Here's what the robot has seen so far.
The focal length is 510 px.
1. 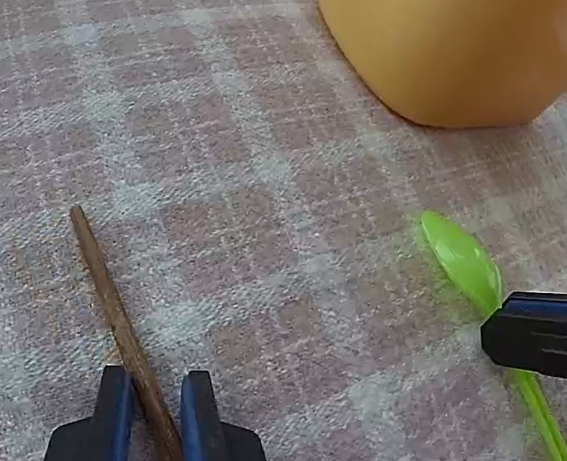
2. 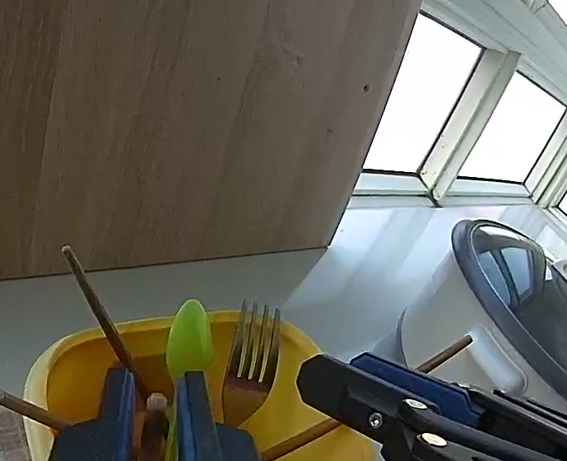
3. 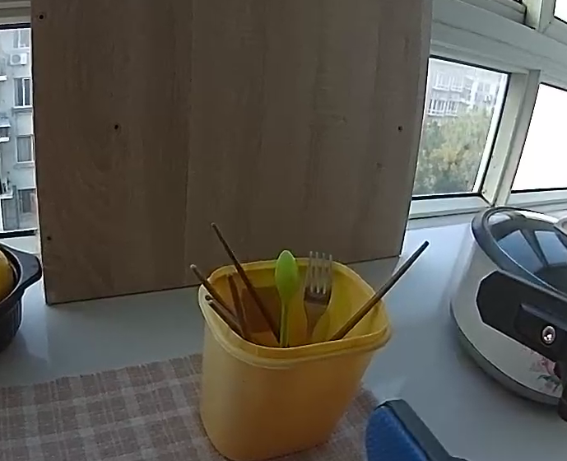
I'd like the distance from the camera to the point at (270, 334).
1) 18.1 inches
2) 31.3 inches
1)
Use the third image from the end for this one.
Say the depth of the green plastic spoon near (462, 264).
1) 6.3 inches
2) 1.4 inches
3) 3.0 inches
1)
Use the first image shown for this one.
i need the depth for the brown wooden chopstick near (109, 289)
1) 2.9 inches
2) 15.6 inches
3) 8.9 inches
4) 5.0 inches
4)
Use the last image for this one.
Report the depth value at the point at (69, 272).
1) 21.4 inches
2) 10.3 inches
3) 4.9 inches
1)
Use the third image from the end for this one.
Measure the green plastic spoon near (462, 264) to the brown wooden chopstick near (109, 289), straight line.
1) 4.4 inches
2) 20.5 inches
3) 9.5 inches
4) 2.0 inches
1)
